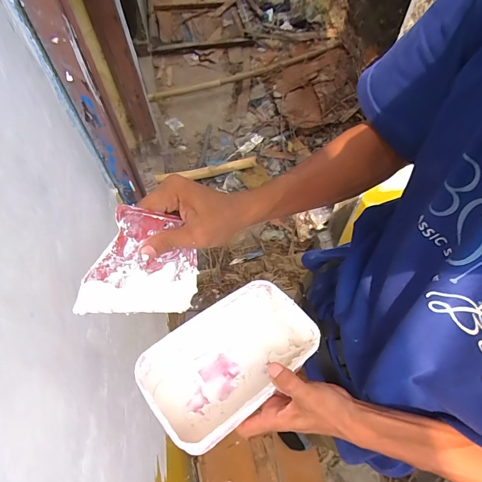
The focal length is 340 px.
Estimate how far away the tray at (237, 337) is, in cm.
39.0
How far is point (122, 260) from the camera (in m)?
0.34
